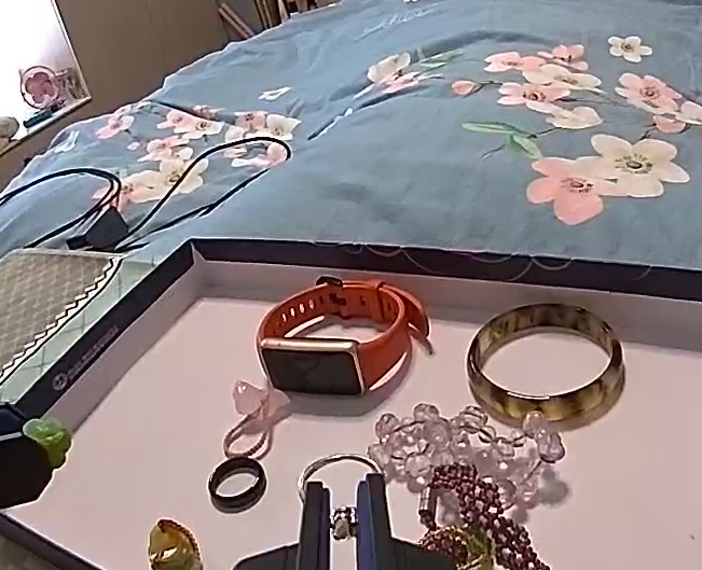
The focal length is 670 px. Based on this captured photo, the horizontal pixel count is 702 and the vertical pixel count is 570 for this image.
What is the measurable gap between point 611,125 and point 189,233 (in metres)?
0.403

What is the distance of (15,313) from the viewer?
0.411 meters

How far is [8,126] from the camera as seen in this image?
7.008 feet

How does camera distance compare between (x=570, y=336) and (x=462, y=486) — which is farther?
(x=570, y=336)

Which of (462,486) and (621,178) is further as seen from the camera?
(621,178)

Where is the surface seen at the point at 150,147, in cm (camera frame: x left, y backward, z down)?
(30.9, -98.1, -21.7)

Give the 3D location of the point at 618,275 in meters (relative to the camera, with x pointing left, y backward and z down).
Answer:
(-0.108, -0.254, -0.005)

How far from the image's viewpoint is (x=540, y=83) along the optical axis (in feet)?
2.144

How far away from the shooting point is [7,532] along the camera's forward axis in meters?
0.230

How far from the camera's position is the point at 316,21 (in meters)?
1.418

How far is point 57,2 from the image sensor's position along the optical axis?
7.062ft

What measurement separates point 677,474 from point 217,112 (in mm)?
981

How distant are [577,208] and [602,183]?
4.6 cm

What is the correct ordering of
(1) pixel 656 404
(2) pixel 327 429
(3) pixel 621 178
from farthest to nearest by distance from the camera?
(3) pixel 621 178, (2) pixel 327 429, (1) pixel 656 404

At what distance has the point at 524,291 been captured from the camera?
0.904 feet

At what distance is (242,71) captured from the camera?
120.4cm

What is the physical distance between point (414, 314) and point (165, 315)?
0.140 m

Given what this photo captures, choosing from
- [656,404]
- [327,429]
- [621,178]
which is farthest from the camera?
[621,178]

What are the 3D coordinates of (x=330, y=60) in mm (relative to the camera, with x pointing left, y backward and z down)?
(33, -1083, -382)

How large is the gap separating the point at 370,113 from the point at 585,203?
287mm

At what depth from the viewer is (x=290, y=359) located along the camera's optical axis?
0.264m

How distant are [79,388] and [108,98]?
95.42 inches

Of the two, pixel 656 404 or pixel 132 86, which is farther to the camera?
pixel 132 86
